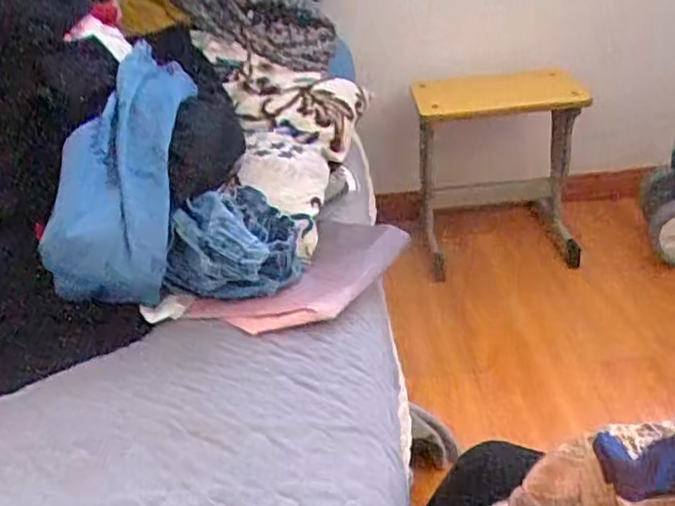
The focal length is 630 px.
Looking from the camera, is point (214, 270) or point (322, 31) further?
point (322, 31)

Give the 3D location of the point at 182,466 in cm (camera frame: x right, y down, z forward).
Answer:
(-12.6, 17.4, 51.5)

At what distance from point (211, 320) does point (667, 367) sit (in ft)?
3.10

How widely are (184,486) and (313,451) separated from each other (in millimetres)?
106

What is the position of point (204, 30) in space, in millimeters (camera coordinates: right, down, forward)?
(-226, -379, 1076)

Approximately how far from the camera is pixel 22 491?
0.52 m

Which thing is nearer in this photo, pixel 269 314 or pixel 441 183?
pixel 269 314

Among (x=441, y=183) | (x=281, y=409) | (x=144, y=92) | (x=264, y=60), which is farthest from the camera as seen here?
(x=441, y=183)

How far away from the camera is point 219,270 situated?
645 millimetres

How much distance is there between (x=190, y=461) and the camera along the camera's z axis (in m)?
0.52

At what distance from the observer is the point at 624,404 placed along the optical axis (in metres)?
1.22

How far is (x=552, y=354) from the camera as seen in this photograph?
1.27m

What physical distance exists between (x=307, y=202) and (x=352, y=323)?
18.6 centimetres

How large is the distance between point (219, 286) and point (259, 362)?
0.313 feet

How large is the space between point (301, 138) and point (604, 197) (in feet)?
3.19

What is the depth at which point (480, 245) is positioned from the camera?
1.48 meters

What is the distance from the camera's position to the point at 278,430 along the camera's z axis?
0.54 m

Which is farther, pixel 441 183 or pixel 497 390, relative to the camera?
pixel 441 183

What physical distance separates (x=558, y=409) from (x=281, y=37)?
0.86 meters

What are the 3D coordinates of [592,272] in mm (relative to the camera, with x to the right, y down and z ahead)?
(583, 45, 1447)

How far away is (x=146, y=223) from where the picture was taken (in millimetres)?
637

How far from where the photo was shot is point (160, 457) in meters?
0.53

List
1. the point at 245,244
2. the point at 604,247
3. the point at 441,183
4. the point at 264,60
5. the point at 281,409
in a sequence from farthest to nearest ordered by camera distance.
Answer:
the point at 441,183
the point at 604,247
the point at 264,60
the point at 245,244
the point at 281,409
